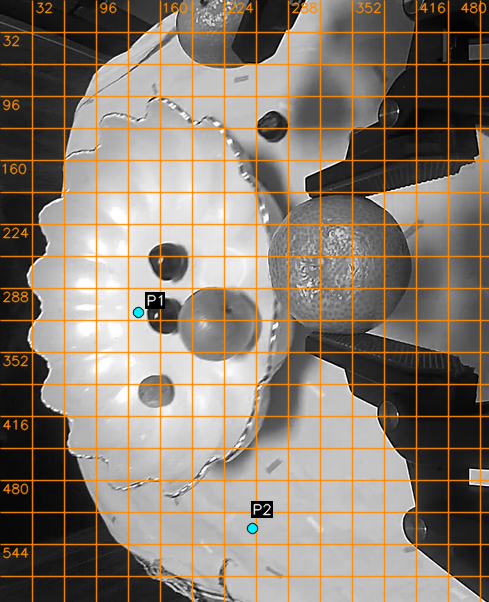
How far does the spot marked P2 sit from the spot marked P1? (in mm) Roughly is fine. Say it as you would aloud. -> Two hundred eight millimetres.
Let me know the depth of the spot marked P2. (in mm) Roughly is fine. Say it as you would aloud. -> Two hundred sixty-seven millimetres.
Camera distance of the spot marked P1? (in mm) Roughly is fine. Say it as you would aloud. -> Three hundred thirty-nine millimetres.
